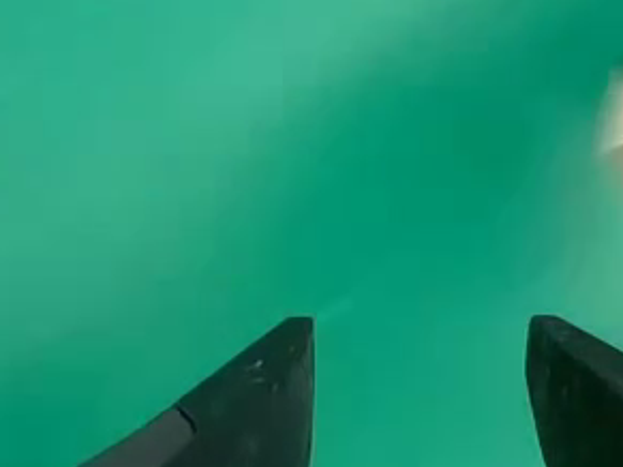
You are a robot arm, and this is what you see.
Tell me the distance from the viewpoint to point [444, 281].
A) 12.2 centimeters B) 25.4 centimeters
B)
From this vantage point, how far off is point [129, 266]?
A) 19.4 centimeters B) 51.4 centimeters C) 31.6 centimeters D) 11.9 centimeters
A)
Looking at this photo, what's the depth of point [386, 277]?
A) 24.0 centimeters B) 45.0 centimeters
A)
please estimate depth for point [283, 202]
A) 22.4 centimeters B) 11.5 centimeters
A)
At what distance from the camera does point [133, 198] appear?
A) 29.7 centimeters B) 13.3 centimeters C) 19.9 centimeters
C)
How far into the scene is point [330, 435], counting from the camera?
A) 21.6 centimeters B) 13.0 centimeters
A)
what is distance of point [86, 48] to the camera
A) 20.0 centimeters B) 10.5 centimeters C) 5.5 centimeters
A)
